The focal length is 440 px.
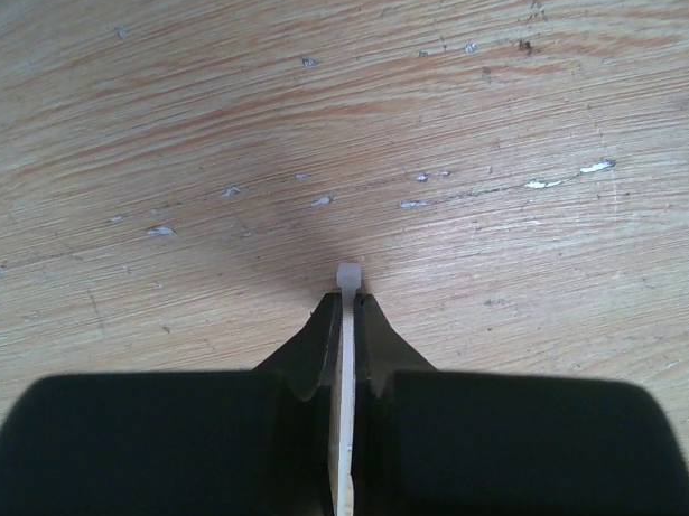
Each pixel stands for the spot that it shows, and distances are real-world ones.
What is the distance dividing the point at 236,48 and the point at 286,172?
0.04 metres

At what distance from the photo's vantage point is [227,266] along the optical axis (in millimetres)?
146

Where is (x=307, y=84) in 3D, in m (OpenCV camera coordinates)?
(-0.010, -0.045, 0.113)

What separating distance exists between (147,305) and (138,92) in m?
0.07

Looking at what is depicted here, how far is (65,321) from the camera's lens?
161 mm

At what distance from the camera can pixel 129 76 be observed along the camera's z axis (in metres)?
0.11

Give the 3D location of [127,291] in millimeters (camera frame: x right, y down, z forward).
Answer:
(-75, 12, 152)

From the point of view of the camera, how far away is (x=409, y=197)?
0.13m

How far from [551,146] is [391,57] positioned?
0.168 ft

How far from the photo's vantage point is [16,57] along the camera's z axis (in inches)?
4.34

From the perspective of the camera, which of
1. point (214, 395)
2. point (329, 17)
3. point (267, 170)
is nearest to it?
point (214, 395)

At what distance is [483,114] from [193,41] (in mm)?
76

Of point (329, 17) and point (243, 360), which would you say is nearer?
point (329, 17)

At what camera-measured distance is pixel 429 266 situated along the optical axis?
0.475ft

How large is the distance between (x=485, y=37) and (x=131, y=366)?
168mm

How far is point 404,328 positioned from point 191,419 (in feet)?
0.43

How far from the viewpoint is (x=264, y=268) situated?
0.479 feet

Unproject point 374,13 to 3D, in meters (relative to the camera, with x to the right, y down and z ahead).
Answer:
(0.007, -0.058, 0.103)

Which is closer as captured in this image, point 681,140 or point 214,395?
point 214,395

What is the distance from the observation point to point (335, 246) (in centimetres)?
14.1

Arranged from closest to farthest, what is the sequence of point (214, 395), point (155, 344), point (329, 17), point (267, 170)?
point (214, 395)
point (329, 17)
point (267, 170)
point (155, 344)

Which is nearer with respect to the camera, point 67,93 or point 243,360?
point 67,93

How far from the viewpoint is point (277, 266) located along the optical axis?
0.15 metres
